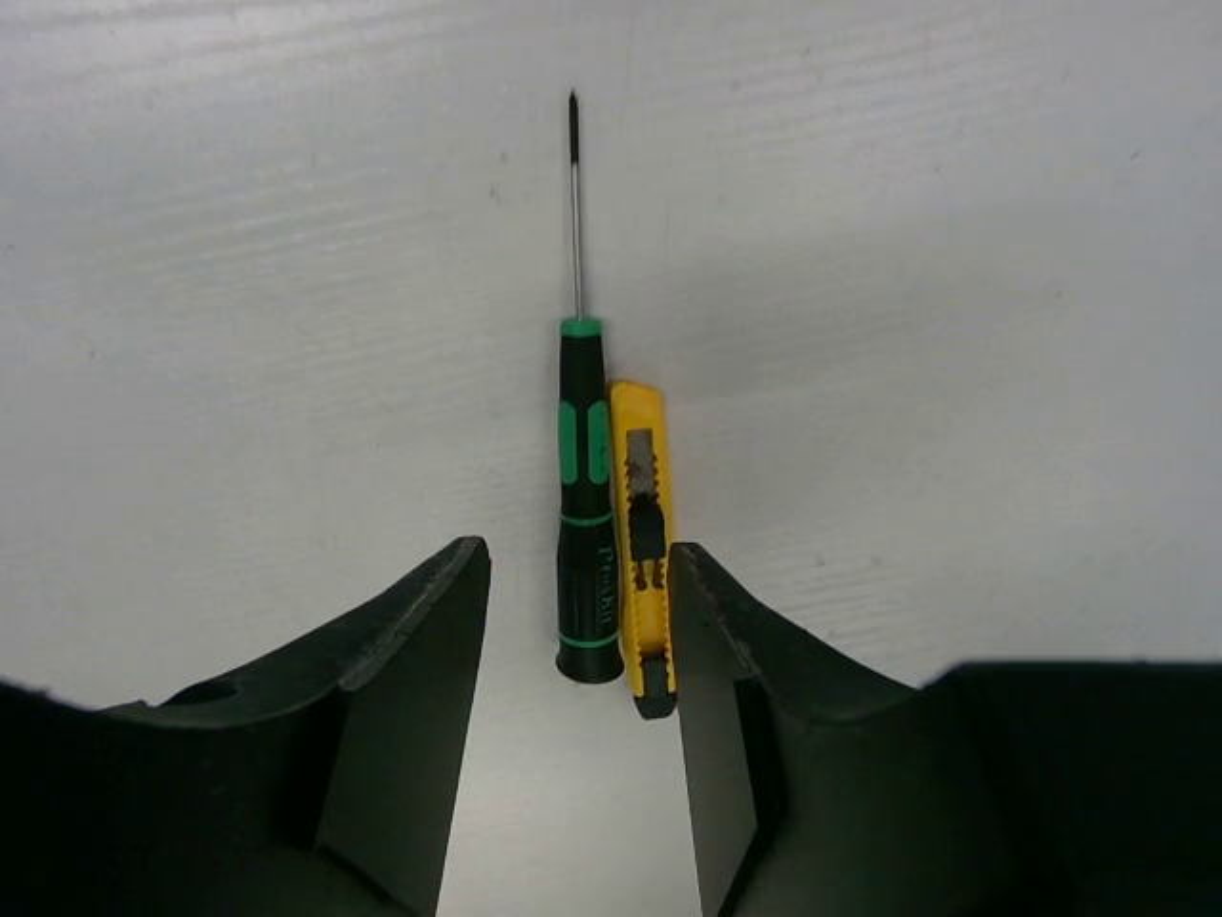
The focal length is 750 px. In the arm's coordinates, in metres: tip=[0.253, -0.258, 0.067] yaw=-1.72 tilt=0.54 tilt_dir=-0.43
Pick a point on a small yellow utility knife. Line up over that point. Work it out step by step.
Small yellow utility knife: at (638, 419)
Where the gripper would land: (553, 478)
Offset right in the picture ≈ 0.022 m
Offset up in the picture ≈ 0.013 m
Picture right, in the arm's axes = (cos(yaw), sin(yaw)) = (cos(-1.72), sin(-1.72)) = (-0.149, -0.989)
Picture up, in the arm's axes = (-sin(yaw), cos(yaw)) = (0.989, -0.149)
Move = offset right · picture right + offset up · picture up = 0.022 · (-0.149, -0.989) + 0.013 · (0.989, -0.149) = (0.010, -0.024) m
New position = tip + move = (0.253, -0.258) + (0.010, -0.024) = (0.263, -0.282) m
Distance to move = √(0.010² + (-0.024)²) = 0.026 m
Lined up before moving (within 0.02 m)? 0.026 ≥ 0.02, so no
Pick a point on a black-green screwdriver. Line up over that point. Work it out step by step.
Black-green screwdriver: at (587, 572)
Where the gripper would land: (553, 478)
Offset right in the picture ≈ 0.008 m
Offset up in the picture ≈ -0.024 m
Picture right, in the arm's axes = (cos(yaw), sin(yaw)) = (cos(-1.72), sin(-1.72)) = (-0.149, -0.989)
Picture up, in the arm's axes = (-sin(yaw), cos(yaw)) = (0.989, -0.149)
Move = offset right · picture right + offset up · picture up = 0.008 · (-0.149, -0.989) + (-0.024) · (0.989, -0.149) = (-0.025, -0.004) m
New position = tip + move = (0.253, -0.258) + (-0.025, -0.004) = (0.228, -0.262) m
Distance to move = √((-0.025)² + (-0.004)²) = 0.025 m
Lined up before moving (within 0.02 m)? 0.025 ≥ 0.02, so no
